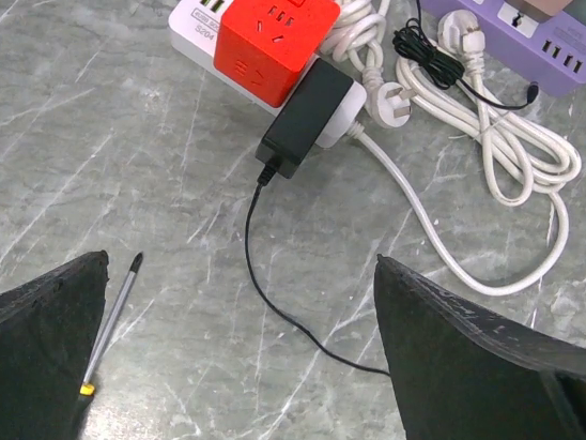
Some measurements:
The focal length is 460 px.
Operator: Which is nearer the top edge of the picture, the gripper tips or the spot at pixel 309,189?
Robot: The spot at pixel 309,189 is closer to the top edge than the gripper tips.
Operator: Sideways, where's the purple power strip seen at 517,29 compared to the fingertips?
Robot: 0.217 m to the right, approximately.
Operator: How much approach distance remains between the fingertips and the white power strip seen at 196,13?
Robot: Around 0.250 m to go.
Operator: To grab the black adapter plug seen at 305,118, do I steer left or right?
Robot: From what I can see, right.
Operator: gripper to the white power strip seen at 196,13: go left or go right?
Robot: Left, no doubt.
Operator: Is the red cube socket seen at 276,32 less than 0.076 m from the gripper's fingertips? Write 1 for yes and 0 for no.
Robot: 0
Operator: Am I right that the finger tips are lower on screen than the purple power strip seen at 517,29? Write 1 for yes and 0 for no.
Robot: 1.
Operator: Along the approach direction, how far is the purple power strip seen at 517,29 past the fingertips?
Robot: 0.273 m ahead.
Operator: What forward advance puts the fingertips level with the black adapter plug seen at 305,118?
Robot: That'd be 0.154 m.
